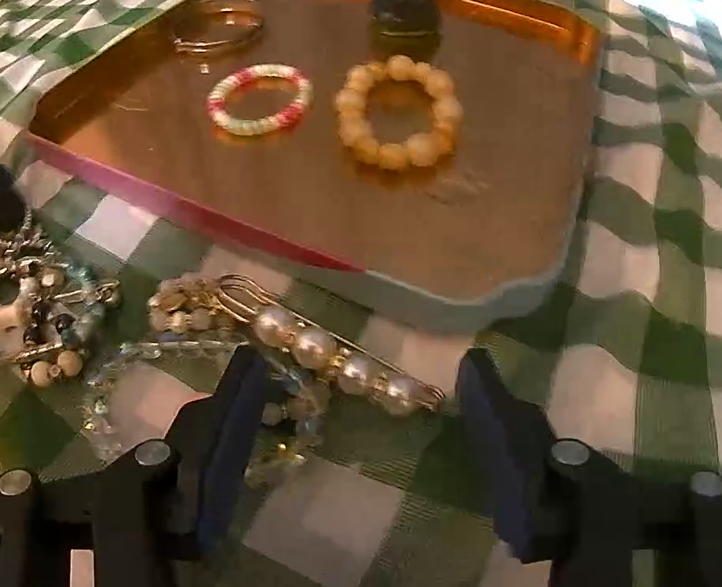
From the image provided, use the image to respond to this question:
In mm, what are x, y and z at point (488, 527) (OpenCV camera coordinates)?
(31, 59, 108)

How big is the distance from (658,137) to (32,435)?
27.7 cm

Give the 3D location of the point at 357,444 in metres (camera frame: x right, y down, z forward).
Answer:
(-0.001, 0.040, 0.122)

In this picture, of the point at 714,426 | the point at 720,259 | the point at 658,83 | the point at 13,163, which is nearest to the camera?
the point at 714,426

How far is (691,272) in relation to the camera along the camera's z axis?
0.504 ft

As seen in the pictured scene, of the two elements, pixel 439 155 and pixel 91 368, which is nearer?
pixel 91 368

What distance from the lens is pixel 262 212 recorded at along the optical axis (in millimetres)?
171

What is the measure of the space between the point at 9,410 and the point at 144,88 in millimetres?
176

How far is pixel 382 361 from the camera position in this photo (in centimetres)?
13.5

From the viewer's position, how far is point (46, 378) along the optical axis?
12.4 cm

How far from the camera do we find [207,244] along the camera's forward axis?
0.525 ft

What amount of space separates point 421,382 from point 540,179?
0.10 meters

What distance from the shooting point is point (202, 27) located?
25.9cm

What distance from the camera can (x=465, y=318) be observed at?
0.13m

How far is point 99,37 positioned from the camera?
0.26 m

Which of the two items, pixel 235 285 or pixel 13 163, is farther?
pixel 13 163

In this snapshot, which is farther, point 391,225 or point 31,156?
point 31,156

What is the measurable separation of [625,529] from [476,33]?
0.28 metres

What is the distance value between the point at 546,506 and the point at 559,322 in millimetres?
84

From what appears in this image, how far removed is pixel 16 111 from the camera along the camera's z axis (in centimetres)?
20.6

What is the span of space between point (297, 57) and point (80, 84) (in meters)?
0.12

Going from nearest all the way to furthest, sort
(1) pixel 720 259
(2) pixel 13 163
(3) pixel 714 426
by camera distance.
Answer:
(3) pixel 714 426, (1) pixel 720 259, (2) pixel 13 163

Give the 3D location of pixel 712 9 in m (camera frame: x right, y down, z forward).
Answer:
(0.353, -0.267, 0.323)
